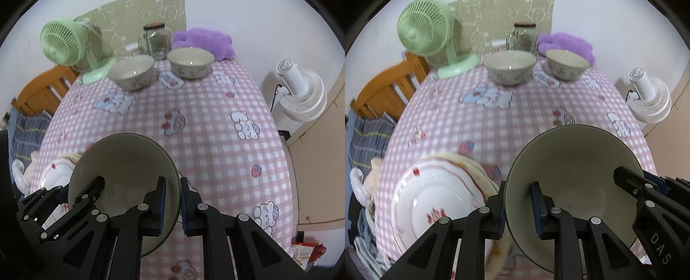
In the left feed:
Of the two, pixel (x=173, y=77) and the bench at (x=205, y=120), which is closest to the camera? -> The bench at (x=205, y=120).
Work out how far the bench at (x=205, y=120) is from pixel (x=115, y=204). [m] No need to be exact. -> Approximately 0.23 m.
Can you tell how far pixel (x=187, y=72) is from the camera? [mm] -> Approximately 287 mm.
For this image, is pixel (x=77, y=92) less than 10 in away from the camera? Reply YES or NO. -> NO.
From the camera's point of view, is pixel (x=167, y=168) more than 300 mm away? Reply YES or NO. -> NO.
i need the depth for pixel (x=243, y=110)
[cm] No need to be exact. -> Approximately 28 cm.
